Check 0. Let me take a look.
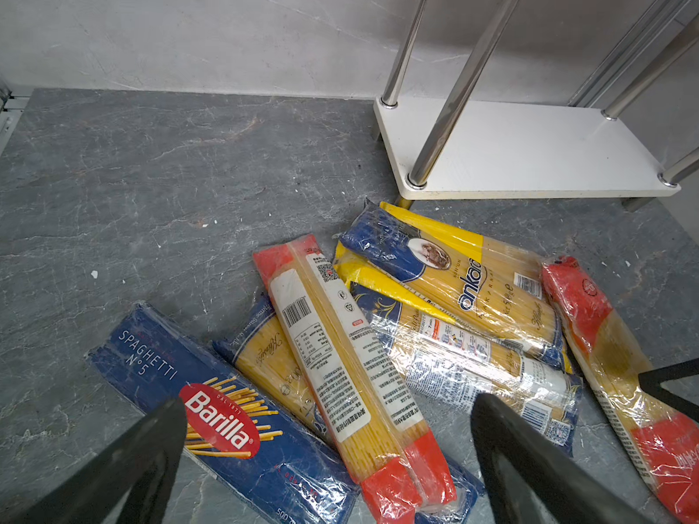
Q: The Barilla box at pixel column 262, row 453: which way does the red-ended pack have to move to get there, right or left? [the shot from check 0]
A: left
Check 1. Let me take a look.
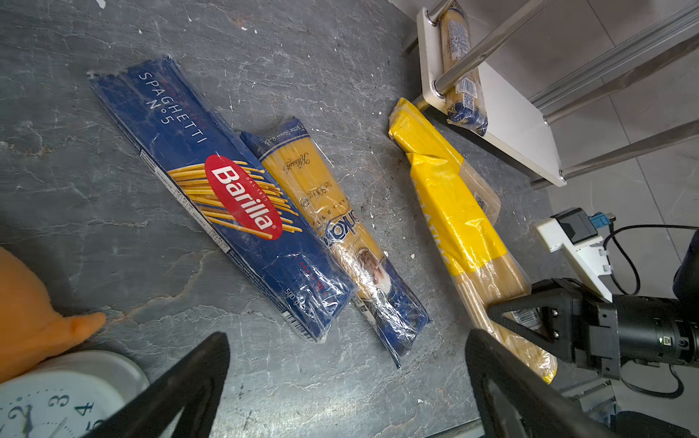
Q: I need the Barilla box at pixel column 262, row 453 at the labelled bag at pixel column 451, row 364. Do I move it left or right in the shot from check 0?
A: right
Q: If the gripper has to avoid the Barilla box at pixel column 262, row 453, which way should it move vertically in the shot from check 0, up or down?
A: up
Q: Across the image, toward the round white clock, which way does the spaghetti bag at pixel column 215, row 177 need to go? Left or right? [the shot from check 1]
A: left
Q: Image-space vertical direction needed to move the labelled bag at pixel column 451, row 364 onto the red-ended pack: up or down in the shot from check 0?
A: down
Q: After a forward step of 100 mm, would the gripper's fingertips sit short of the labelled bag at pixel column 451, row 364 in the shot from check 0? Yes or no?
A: Yes.
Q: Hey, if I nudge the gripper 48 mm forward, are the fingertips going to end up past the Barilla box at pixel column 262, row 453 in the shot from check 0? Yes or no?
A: No.
